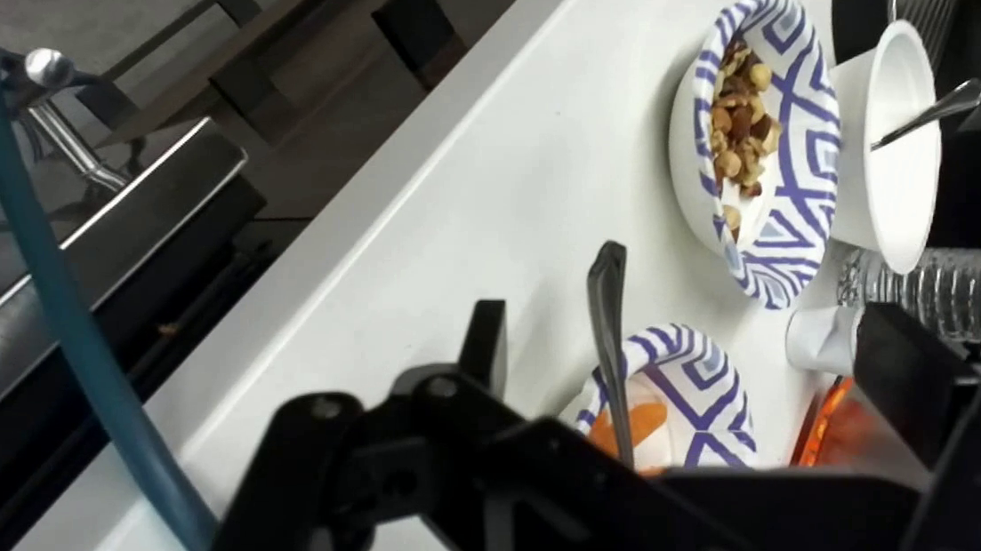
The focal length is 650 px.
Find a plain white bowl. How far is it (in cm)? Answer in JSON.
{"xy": [867, 195], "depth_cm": 35.3}
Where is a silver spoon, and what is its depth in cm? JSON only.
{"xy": [962, 99], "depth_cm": 44.9}
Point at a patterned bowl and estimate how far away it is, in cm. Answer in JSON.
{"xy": [776, 253], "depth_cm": 34.6}
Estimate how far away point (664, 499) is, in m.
0.079
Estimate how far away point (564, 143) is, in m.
0.252
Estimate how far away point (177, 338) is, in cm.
21.9
